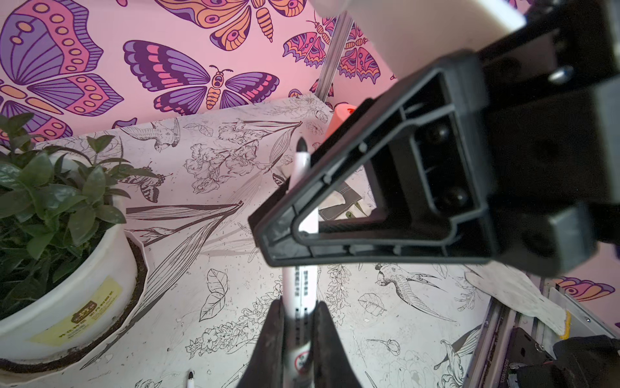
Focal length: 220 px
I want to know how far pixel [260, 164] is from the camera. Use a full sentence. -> Pixel [260, 164] appears at a camera distance of 49.7 cm.
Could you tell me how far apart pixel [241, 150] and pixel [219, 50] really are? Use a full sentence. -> The distance of pixel [241, 150] from pixel [219, 50] is about 21.7 cm.
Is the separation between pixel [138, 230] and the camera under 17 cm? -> no
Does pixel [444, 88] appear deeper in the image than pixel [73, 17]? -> no
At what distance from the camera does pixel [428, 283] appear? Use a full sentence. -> Pixel [428, 283] has a depth from the camera of 41.9 cm.
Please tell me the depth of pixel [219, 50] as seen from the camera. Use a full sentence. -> Along the camera's viewing axis, pixel [219, 50] is 49.8 cm out.
